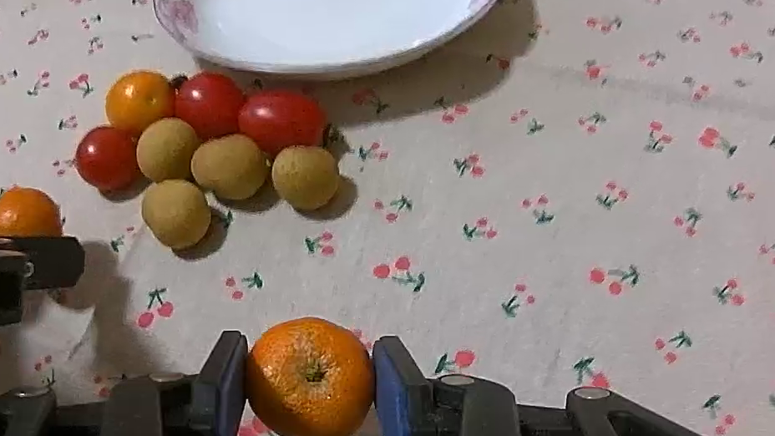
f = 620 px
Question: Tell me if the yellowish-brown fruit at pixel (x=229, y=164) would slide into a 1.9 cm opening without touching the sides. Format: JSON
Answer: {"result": false}

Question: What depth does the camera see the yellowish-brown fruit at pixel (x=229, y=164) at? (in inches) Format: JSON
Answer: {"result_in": 9.6}

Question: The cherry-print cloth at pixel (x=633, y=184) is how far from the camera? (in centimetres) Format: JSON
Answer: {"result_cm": 23.0}

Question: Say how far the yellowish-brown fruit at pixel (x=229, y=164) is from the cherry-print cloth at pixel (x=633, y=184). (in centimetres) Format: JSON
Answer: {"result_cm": 16.5}

